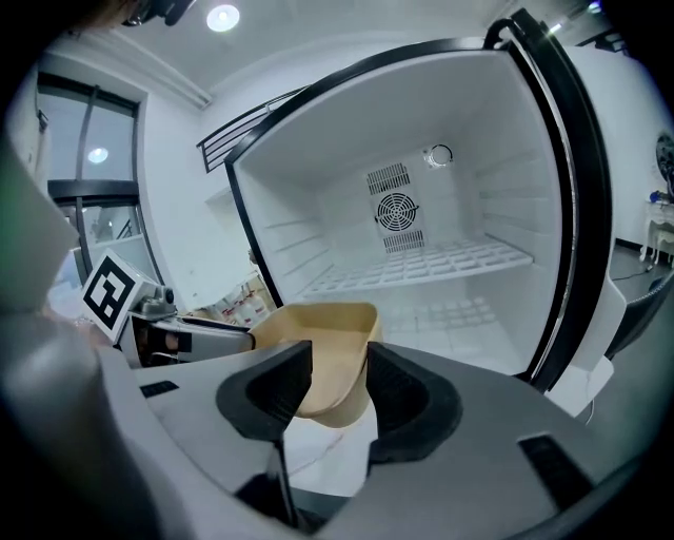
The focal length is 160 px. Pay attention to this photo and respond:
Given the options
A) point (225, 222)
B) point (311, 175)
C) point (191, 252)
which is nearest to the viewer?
point (311, 175)

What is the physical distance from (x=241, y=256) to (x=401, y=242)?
3512 mm

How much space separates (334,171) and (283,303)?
0.30 meters

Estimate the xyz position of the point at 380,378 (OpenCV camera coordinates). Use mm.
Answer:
(26, 72, 87)

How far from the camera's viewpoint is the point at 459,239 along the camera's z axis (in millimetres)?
288

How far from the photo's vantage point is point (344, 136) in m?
0.21

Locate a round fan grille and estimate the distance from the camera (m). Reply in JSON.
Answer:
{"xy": [394, 212], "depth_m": 0.316}

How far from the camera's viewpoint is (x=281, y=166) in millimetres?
240

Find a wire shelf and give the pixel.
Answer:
(421, 264)

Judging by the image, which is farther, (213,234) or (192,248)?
(213,234)

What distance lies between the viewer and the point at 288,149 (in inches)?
7.91

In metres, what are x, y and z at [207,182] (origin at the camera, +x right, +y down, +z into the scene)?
(-2.471, -1.535, 2.320)

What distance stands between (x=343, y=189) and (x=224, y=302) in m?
2.29

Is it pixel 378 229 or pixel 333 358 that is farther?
pixel 378 229

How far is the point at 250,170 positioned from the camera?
0.677 feet

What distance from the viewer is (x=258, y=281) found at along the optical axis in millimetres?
2471

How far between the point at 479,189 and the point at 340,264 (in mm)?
351

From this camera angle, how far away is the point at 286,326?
8.05 inches

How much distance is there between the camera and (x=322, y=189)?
370mm
